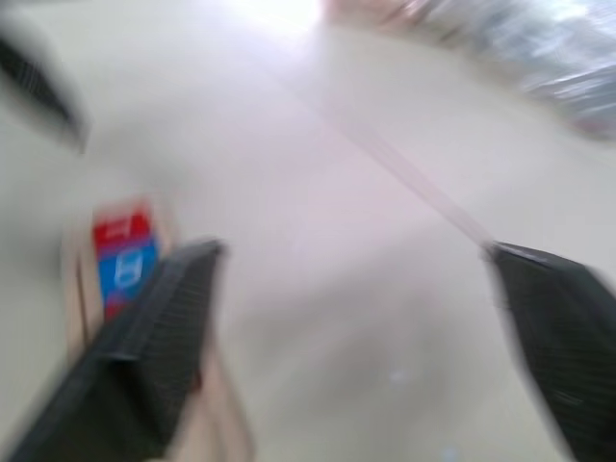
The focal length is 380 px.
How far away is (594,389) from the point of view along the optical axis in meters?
0.063

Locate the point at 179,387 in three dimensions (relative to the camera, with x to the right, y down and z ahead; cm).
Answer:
(-2.3, 2.9, 6.9)

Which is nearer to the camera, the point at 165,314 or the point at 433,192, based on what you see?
the point at 165,314

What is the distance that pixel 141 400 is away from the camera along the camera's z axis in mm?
61

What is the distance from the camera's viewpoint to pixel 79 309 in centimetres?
17.9

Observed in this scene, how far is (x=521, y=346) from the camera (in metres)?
0.083

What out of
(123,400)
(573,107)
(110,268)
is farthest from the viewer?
(573,107)

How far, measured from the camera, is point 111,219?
21.0cm

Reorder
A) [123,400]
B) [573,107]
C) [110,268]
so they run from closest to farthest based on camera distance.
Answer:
[123,400], [110,268], [573,107]

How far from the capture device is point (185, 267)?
74 mm

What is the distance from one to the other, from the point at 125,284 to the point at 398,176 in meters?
0.172

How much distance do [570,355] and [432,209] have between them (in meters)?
0.164

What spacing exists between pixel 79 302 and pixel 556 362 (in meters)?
0.191

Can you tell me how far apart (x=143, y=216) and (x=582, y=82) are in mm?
328

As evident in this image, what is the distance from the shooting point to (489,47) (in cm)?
31.6

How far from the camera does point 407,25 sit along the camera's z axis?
365mm

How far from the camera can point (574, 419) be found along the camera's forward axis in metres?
0.067

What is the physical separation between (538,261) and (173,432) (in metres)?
0.079

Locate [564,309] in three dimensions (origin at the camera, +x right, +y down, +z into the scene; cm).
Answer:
(4.8, 1.4, 6.9)

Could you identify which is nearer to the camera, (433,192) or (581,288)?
(581,288)

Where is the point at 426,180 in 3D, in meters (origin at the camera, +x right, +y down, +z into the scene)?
(0.079, -0.032, 0.243)

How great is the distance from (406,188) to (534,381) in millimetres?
171
